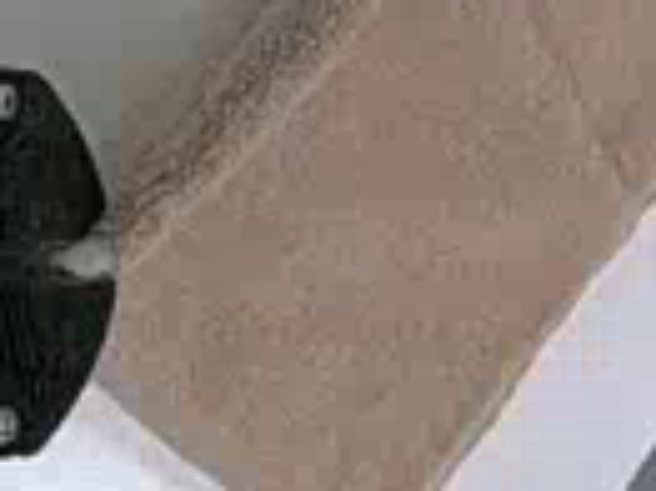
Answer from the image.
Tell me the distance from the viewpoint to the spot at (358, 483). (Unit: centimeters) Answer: Looks like 38.3 cm.
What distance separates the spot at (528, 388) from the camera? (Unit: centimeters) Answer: Roughly 43.8 cm.
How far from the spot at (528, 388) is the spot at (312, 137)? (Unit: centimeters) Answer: Close to 15.8 cm.
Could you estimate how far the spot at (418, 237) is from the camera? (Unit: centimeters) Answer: 37.5 cm or so.
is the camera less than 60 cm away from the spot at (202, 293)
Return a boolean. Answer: true
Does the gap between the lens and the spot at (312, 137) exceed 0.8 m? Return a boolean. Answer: false
